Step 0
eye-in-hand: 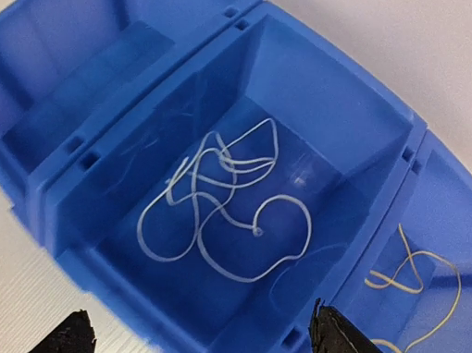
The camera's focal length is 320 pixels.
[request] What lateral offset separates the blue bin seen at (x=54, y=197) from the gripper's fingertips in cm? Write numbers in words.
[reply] left eight centimetres
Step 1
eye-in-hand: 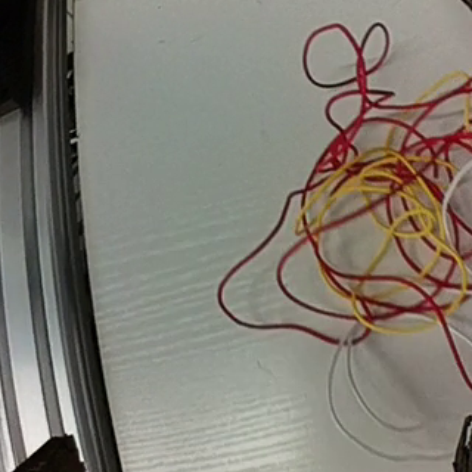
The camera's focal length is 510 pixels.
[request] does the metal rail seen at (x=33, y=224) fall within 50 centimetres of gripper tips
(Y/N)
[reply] Y
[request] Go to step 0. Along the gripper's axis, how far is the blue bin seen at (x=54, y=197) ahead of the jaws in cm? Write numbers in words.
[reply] seven centimetres
